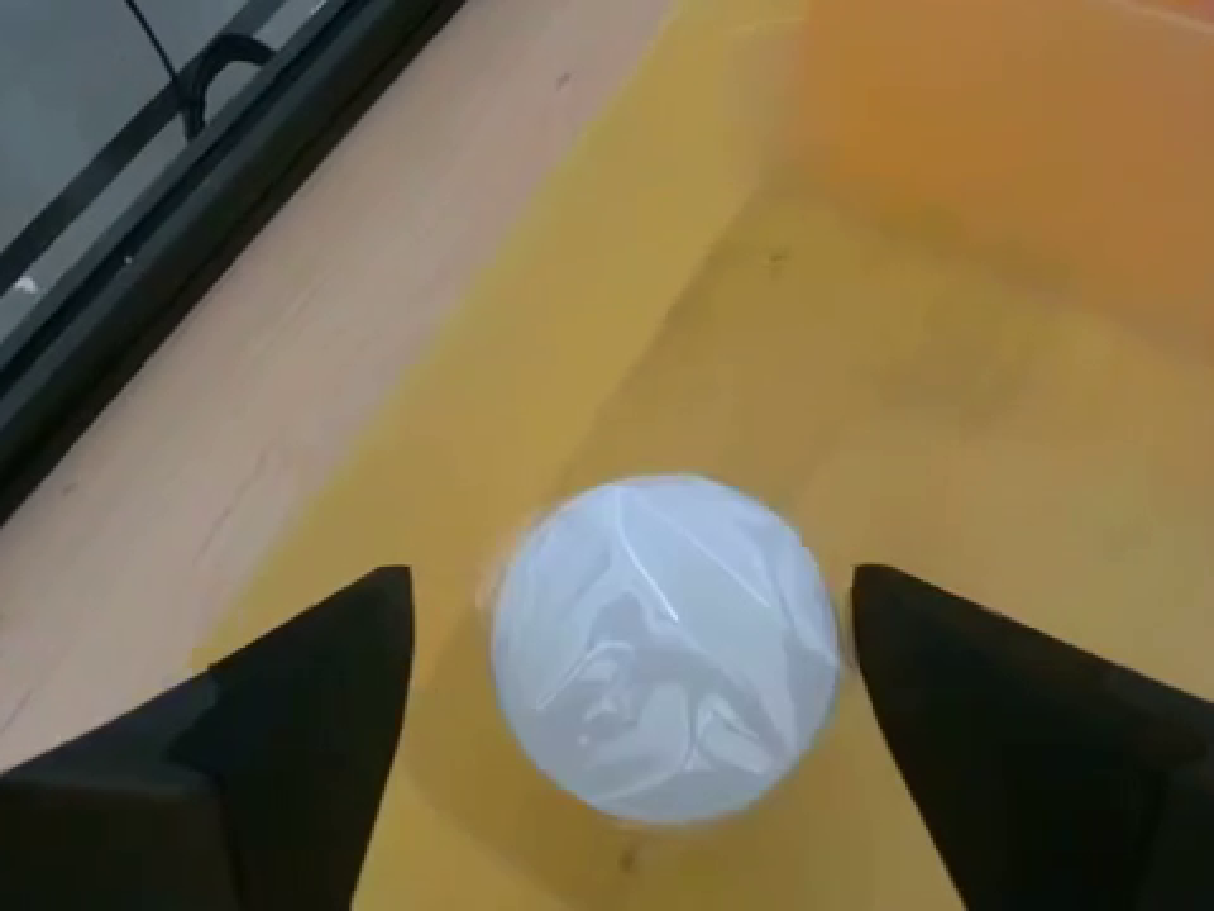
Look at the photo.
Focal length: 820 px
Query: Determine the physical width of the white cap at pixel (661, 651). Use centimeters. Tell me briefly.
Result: The white cap at pixel (661, 651) has a width of 4.3 cm.
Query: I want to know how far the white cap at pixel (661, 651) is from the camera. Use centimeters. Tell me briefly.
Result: The distance from the camera to the white cap at pixel (661, 651) is 10.1 cm.
